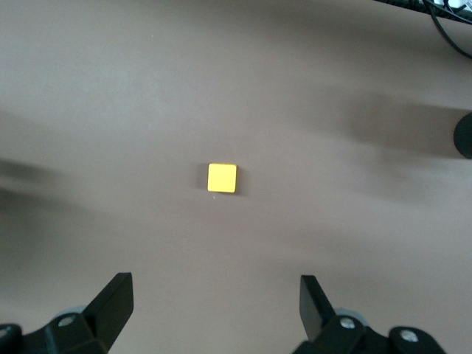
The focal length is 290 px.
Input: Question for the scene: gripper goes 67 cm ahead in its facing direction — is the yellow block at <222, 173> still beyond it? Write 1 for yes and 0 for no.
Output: 0
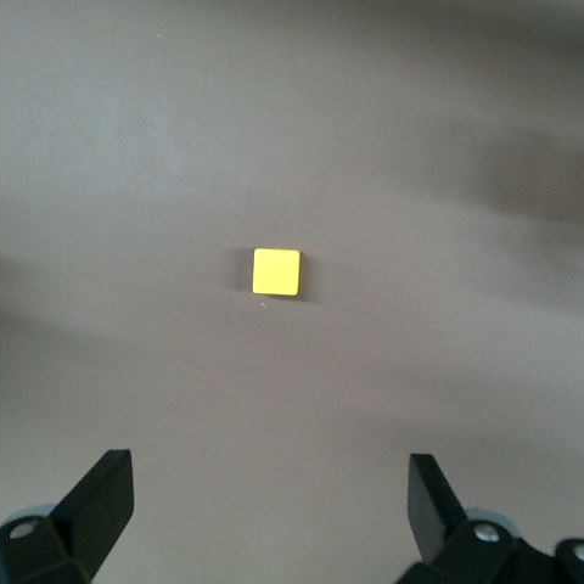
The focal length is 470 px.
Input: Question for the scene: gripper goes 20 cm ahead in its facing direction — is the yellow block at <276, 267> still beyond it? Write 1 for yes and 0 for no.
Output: 1
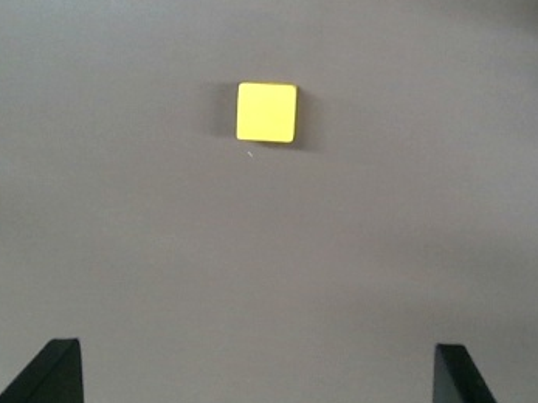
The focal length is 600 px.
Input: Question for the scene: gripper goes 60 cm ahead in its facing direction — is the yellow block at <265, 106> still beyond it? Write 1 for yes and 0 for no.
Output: 0
